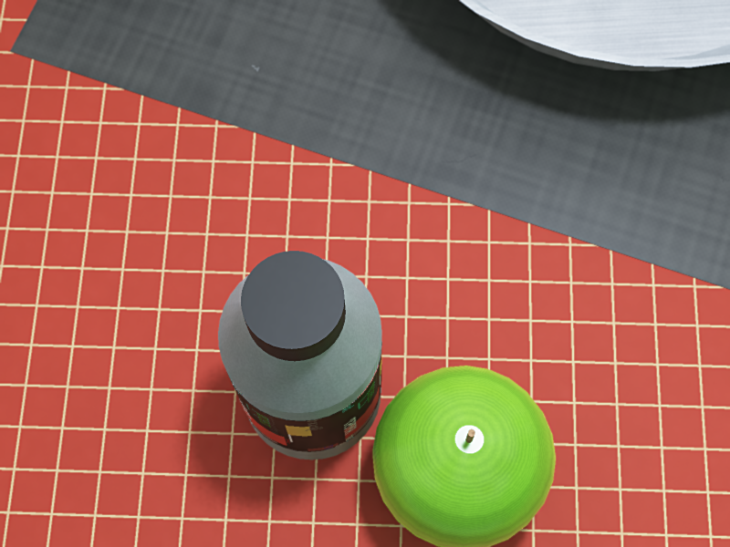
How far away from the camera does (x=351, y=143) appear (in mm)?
475

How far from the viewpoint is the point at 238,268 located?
457 mm

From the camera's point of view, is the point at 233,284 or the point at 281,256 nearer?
the point at 281,256

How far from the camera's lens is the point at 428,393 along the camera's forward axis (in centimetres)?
38.7

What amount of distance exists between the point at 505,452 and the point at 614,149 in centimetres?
15.5

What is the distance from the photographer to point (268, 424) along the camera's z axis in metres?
0.388

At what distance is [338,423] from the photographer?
386 mm

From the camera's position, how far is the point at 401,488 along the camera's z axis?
38.2 centimetres

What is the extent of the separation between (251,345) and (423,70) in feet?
0.594

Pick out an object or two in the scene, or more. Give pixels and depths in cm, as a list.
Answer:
- bottle [304, 354]: 33.9 cm

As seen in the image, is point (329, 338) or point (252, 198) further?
point (252, 198)

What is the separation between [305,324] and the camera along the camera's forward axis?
335mm

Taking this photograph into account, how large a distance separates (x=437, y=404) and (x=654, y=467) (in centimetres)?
9.9

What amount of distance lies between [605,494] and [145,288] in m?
0.190

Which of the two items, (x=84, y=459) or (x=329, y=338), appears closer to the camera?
(x=329, y=338)

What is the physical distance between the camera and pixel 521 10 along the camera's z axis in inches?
19.31

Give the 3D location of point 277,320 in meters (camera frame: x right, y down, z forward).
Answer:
(-0.025, 0.013, 0.336)

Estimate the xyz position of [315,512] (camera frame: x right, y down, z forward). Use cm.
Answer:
(-1.8, 8.7, 42.5)
